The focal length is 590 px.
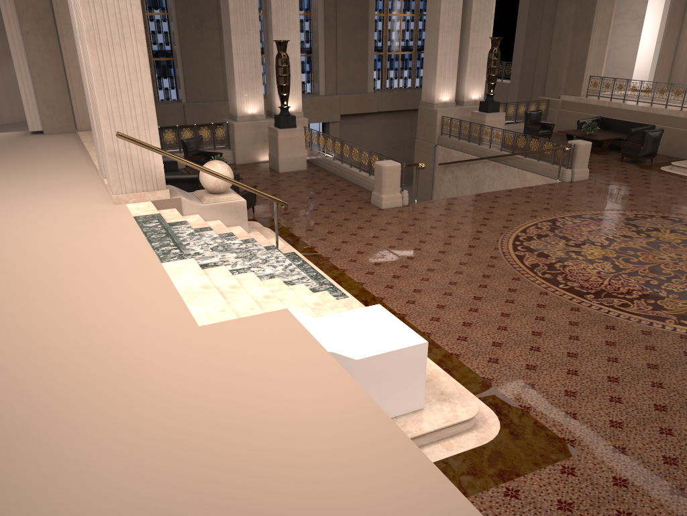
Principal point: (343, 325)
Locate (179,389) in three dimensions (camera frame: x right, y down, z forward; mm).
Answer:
(-1100, 425, 3965)

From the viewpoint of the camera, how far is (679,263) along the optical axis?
8.69 meters

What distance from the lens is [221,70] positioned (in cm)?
2020

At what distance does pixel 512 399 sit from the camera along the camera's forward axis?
556 cm

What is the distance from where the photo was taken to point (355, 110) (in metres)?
22.6

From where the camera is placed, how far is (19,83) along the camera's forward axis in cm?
1232

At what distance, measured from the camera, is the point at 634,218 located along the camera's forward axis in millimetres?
10669

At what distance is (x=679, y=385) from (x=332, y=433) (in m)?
4.02

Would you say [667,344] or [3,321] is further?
[667,344]

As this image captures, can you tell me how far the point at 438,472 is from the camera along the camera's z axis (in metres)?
3.23

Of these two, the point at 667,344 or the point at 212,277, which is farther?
the point at 667,344

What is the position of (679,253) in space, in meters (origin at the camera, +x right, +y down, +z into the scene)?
(5.16, -1.11, 9.07)

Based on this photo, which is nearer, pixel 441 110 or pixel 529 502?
pixel 529 502

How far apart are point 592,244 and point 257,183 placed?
707 cm

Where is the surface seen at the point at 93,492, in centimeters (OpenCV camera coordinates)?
(-131, 87, 310)

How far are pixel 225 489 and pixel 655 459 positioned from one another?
3.58 m

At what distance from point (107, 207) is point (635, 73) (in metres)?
19.7

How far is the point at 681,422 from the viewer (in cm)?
525

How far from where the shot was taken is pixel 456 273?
835 cm

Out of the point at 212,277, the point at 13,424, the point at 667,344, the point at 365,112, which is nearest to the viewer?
the point at 13,424

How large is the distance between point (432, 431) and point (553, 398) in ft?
4.66

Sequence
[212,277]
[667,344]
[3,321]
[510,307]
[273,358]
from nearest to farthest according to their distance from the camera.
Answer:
[273,358], [3,321], [212,277], [667,344], [510,307]

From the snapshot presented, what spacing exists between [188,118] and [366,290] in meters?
15.0
